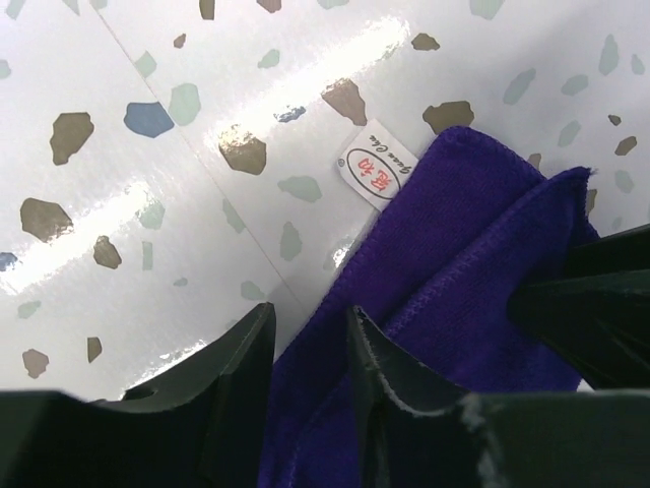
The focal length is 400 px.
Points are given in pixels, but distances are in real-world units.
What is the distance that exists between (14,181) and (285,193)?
9.0cm

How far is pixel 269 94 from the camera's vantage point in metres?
0.14

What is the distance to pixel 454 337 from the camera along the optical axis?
0.15 metres

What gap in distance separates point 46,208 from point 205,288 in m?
0.06

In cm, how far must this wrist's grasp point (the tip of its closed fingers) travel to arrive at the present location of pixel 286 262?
2.1

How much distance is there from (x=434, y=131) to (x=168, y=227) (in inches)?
4.08

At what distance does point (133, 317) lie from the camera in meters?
0.14

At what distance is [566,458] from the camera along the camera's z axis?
0.03 metres

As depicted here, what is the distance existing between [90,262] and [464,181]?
137 mm

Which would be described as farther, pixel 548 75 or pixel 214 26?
pixel 548 75

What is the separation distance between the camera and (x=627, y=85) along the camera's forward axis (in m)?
0.16

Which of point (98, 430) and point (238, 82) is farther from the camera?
point (238, 82)

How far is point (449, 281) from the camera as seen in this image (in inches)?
5.67

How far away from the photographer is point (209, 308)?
148 millimetres

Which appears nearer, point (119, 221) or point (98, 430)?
point (98, 430)

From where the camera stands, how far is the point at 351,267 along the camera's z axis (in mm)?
149

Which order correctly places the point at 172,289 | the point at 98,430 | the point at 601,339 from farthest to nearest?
the point at 172,289 > the point at 601,339 > the point at 98,430

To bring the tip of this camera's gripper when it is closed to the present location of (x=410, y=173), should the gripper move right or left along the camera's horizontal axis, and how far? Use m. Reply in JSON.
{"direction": "right", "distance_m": 0.038}

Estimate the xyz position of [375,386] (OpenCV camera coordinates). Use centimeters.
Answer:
(0.9, 2.7, 7.8)

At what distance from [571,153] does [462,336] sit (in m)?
0.09

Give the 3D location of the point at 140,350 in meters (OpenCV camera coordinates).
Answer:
(-0.071, 0.038, 0.147)

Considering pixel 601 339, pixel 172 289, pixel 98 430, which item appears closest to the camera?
pixel 98 430

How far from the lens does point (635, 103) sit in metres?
0.16

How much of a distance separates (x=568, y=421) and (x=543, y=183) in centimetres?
12.8

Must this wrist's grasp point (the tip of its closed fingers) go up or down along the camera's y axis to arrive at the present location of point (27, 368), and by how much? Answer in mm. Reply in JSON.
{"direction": "down", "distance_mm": 19}

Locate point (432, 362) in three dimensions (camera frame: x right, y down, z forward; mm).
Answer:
(39, 44, 152)

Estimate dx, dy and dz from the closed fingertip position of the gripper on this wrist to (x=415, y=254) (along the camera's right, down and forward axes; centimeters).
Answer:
(4.0, -2.2, 0.0)
